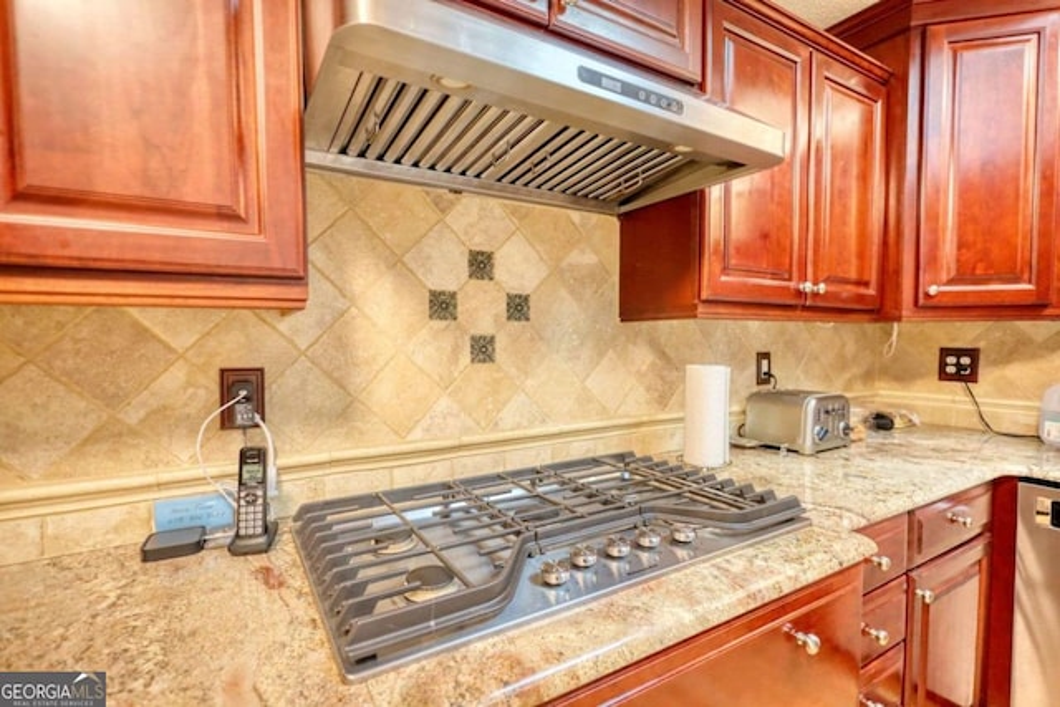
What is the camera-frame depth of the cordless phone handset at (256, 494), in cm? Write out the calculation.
Opposite edges: (261, 446), (249, 555)
Real span parallel to the image plane ≈ 19.1 cm
Span in the image = √((261 − 249)² + (555 − 446)²) = 110 px
Focal length ≈ 500 px
Depth = focal length × real span ÷ span in the image = 500 × 19.1 ÷ 110 = 86.8 cm
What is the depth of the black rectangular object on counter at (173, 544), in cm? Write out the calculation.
Opposite edges: (140, 548), (206, 539)
Real span parallel to the image plane ≈ 11.3 cm
Span in the image = √((206 − 140)² + (548 − 539)²) = 67 px
Depth = focal length × real span ÷ span in the image = 500 × 11.3 ÷ 67 = 84.3 cm
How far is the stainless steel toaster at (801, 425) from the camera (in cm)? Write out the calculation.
Opposite edges: (743, 416), (850, 426)
Real span parallel to the image plane ≈ 33.3 cm
Span in the image = √((850 − 743)² + (426 − 416)²) = 107 px
Depth = focal length × real span ÷ span in the image = 500 × 33.3 ÷ 107 = 155.6 cm
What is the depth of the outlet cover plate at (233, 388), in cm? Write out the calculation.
Opposite edges: (242, 367), (242, 429)
Real span parallel to the image plane ≈ 11.8 cm
Span in the image = 429 − 367 = 62 px
Depth = focal length × real span ÷ span in the image = 500 × 11.8 ÷ 62 = 95.2 cm
